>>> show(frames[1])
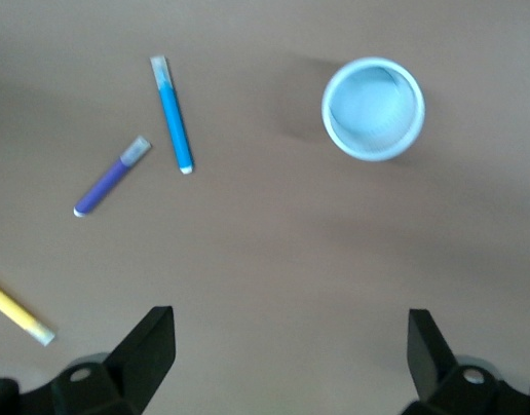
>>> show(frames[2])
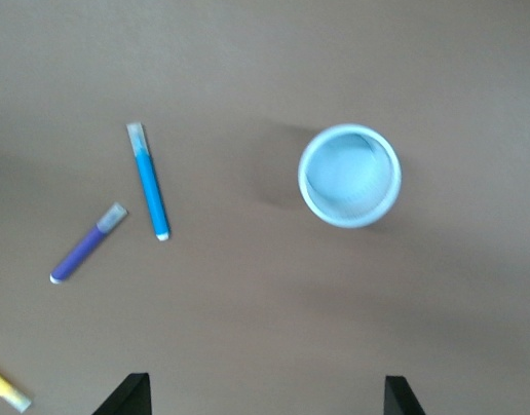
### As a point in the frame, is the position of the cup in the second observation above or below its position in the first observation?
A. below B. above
A. below

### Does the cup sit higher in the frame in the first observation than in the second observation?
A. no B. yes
B. yes

